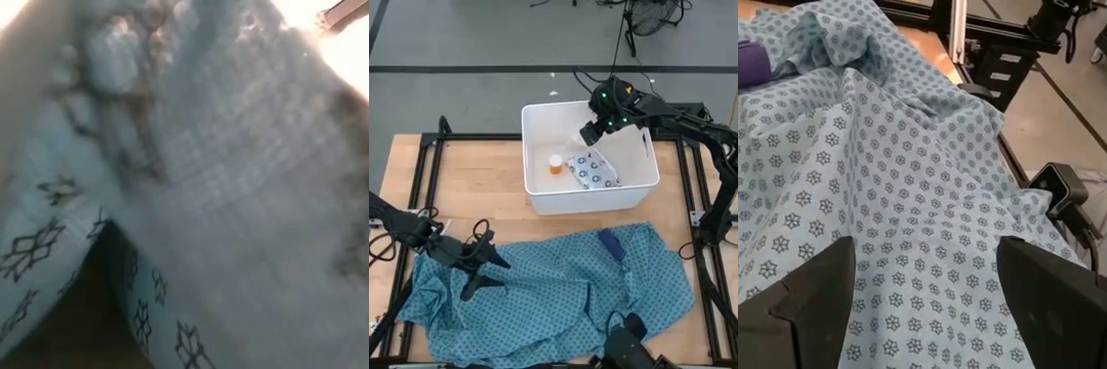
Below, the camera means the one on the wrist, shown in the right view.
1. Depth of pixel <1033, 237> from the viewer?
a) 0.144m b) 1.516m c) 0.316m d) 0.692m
c)
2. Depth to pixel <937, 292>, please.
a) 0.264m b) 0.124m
a)
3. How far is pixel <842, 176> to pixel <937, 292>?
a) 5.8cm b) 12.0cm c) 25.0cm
b)
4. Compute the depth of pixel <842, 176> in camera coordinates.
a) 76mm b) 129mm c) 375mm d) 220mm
d)
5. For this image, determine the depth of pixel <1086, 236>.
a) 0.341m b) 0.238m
a)
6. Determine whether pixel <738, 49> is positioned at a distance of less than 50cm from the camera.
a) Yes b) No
a)
